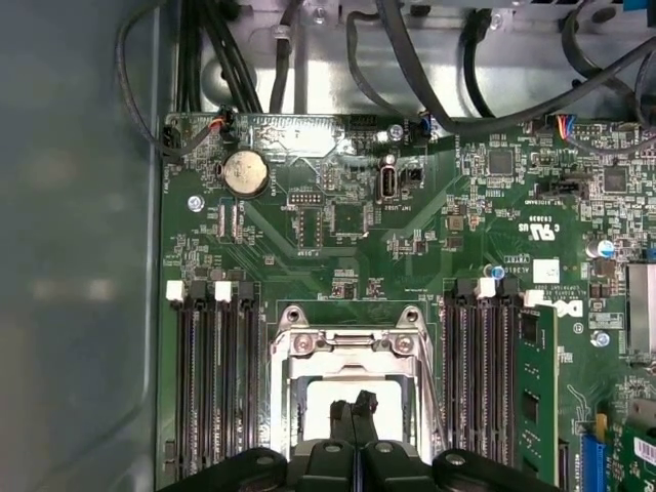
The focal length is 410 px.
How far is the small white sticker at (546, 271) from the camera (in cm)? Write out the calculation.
True size: about 1.3 cm
Edges: (533, 271), (559, 271)
Size in the image = 559 - 533 = 26 px
Distance = focal length * true size / size in the image = 410 * 1.3 / 26 = 20.5 cm
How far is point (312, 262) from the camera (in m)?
0.194
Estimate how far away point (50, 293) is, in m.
0.117
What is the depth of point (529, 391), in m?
0.179
